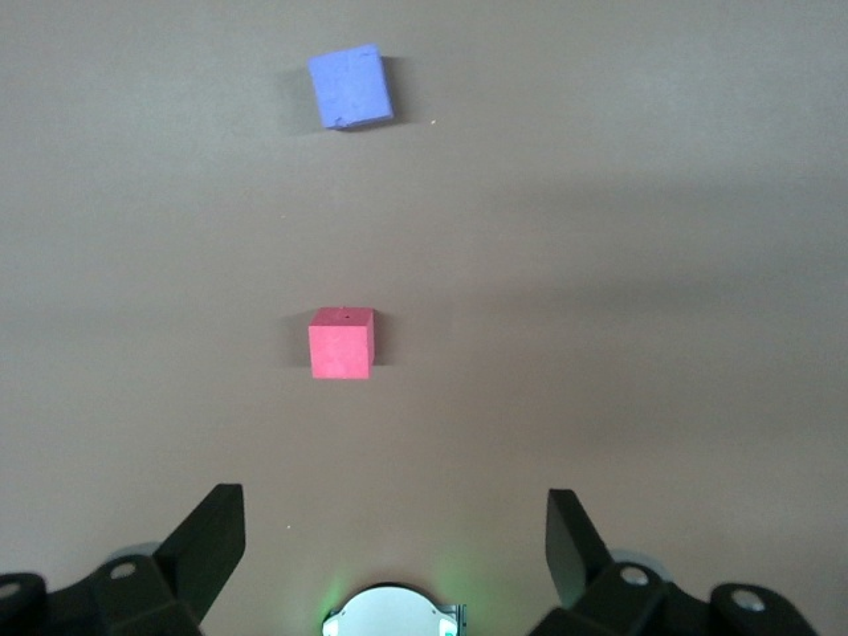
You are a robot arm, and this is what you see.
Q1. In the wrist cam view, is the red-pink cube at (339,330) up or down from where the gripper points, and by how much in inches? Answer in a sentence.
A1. In the gripper's own frame, the red-pink cube at (339,330)'s up/down displacement from the approach line is 0.9 inches up.

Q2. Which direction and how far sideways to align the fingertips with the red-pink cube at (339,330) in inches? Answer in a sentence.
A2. Seen from the wrist camera, the red-pink cube at (339,330) is offset from the fingertips by 3.2 inches left.

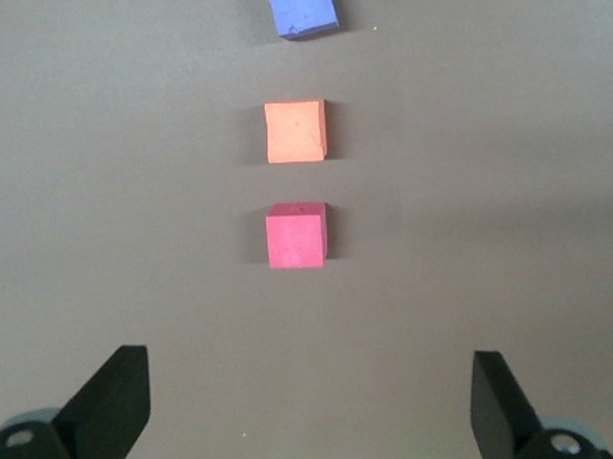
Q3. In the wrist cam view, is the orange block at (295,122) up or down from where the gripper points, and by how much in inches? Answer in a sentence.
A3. In the gripper's own frame, the orange block at (295,122)'s up/down displacement from the approach line is 3.2 inches up.

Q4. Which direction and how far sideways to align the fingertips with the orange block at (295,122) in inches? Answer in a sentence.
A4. Seen from the wrist camera, the orange block at (295,122) is offset from the fingertips by 1.7 inches left.

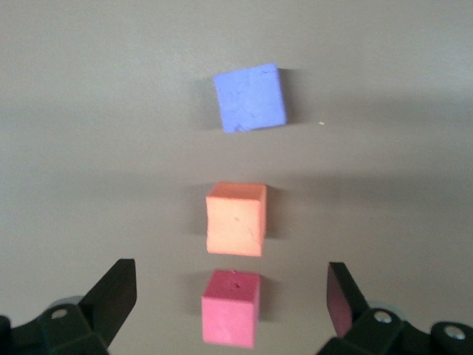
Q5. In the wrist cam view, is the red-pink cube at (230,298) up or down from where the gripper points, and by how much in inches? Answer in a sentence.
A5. In the gripper's own frame, the red-pink cube at (230,298)'s up/down displacement from the approach line is 4.6 inches down.

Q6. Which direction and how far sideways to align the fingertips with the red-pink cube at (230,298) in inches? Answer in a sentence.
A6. Seen from the wrist camera, the red-pink cube at (230,298) is offset from the fingertips by 0.6 inches left.

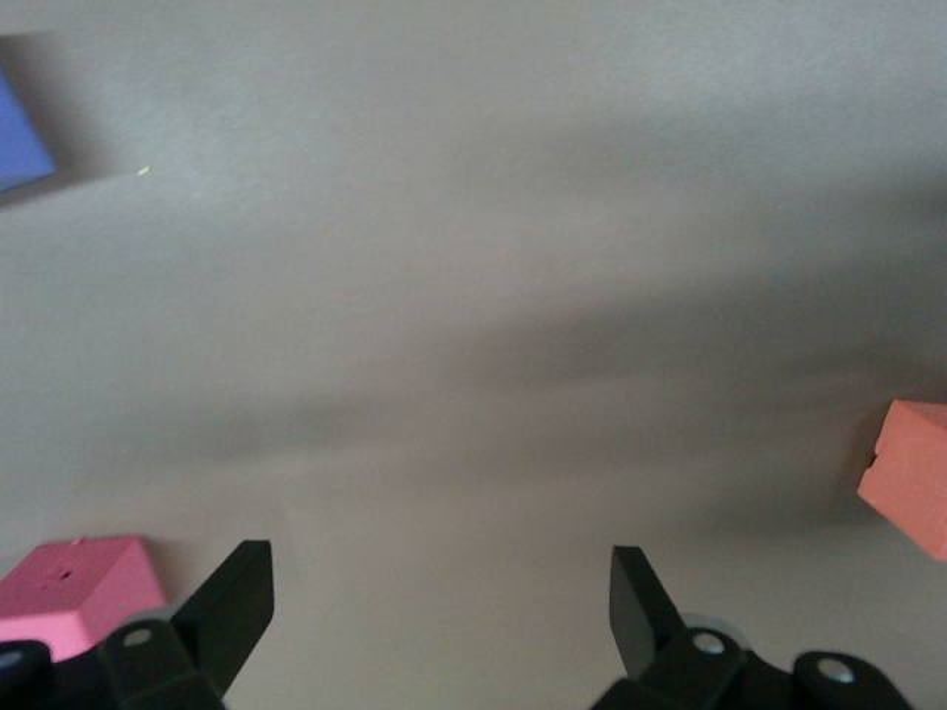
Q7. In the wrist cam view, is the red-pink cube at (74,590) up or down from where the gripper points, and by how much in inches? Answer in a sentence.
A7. In the gripper's own frame, the red-pink cube at (74,590)'s up/down displacement from the approach line is 2.7 inches down.

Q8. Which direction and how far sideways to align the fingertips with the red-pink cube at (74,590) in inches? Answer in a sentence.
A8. Seen from the wrist camera, the red-pink cube at (74,590) is offset from the fingertips by 7.8 inches left.

